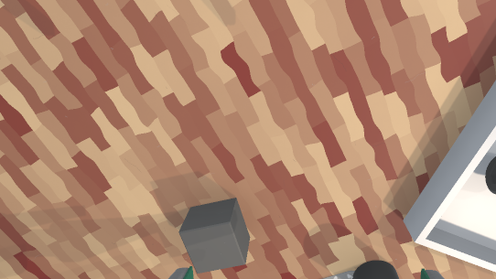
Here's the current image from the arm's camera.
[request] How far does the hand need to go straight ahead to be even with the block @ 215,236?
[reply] 3.6 inches
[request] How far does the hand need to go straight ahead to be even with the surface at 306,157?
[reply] 4.8 inches
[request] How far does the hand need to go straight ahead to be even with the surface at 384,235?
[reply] 5.4 inches
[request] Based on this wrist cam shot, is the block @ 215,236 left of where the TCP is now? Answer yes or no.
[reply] yes
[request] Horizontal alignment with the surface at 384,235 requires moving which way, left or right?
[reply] right
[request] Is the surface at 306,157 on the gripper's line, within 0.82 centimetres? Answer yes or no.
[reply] no
